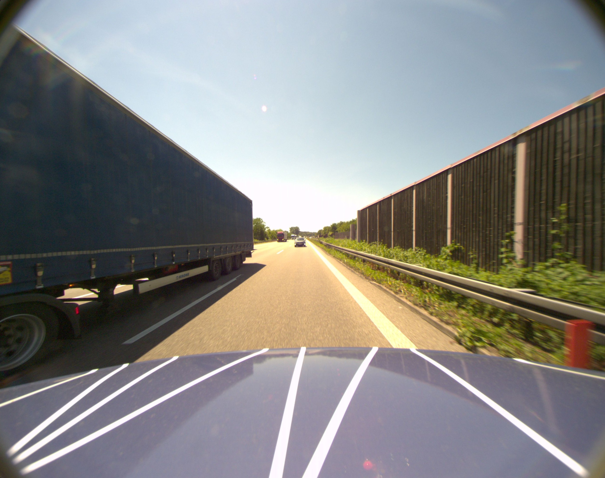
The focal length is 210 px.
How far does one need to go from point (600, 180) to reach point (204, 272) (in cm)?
872

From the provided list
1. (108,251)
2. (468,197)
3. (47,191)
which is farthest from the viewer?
(468,197)

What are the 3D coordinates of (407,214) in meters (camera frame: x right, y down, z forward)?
(4.22, -1.08, 8.63)

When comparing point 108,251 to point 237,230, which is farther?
point 237,230

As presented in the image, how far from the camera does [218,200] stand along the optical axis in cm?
820

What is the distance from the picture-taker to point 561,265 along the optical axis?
134 inches

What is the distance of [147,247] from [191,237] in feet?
5.69

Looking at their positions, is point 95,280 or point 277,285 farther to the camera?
point 277,285

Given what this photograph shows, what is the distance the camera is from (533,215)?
3.85 m

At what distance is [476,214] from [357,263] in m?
6.76

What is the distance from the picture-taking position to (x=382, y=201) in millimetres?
11282

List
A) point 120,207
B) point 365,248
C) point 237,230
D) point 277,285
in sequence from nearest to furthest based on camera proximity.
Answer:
point 120,207 < point 277,285 < point 237,230 < point 365,248

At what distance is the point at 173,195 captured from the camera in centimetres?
541

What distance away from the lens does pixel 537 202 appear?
3790mm

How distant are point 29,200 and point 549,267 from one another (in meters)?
7.62

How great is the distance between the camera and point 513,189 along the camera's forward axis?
4238 millimetres

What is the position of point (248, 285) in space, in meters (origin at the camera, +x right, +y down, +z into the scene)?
(-1.97, 1.57, 7.59)

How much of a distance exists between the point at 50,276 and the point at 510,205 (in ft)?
25.4

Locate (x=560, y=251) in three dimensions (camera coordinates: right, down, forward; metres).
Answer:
(4.14, 0.17, 3.43)

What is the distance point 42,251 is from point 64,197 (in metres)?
0.77

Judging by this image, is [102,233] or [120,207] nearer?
[102,233]

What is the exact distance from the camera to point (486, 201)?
191 inches

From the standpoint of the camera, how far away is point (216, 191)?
8.07m
